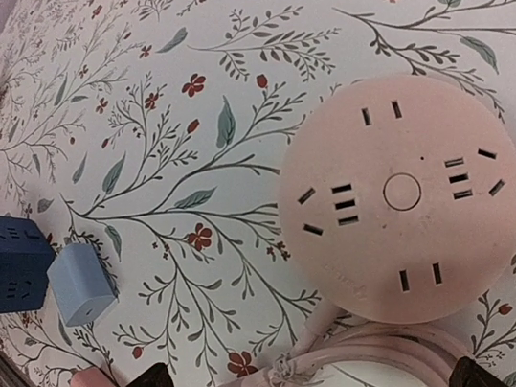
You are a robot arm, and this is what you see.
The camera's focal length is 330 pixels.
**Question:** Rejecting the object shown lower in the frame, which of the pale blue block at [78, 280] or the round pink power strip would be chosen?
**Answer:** the round pink power strip

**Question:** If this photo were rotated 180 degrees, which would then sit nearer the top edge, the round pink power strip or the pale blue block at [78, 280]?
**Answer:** the pale blue block

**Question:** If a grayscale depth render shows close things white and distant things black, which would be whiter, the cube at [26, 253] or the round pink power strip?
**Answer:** the round pink power strip

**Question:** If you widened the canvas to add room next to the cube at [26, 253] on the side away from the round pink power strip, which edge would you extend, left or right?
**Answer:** left

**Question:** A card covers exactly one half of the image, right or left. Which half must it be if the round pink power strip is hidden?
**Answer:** right

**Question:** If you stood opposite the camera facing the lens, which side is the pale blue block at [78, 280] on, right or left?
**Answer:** right

